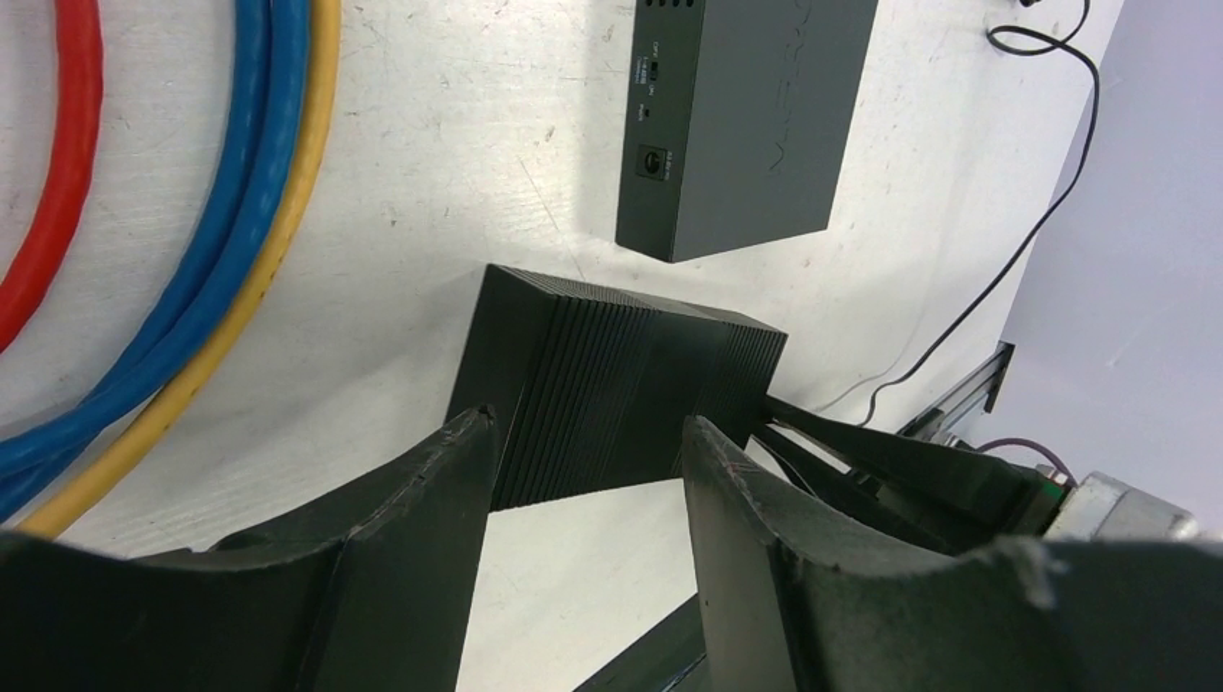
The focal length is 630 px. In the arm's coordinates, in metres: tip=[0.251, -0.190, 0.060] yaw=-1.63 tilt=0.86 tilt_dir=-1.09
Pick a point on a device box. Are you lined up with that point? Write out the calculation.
Device box: at (744, 72)
Spot straight below the gripper: (508, 376)
Gap right in the image ≈ 0.090 m
Gap up in the image ≈ 0.071 m
Image right, in the arm's axes = (cos(yaw), sin(yaw)) = (cos(-1.63), sin(-1.63)) = (-0.059, -0.998)
Image up, in the arm's axes = (-sin(yaw), cos(yaw)) = (0.998, -0.059)
Move = gap right × image right + gap up × image up = 0.090 × (-0.059, -0.998) + 0.071 × (0.998, -0.059) = (0.066, -0.094) m
Target = tip + move = (0.251, -0.190) + (0.066, -0.094) = (0.317, -0.284) m
Length of the move = √(0.066² + (-0.094)²) = 0.115 m
Lined up (within 0.02 m)? 0.115 ≥ 0.02, so no
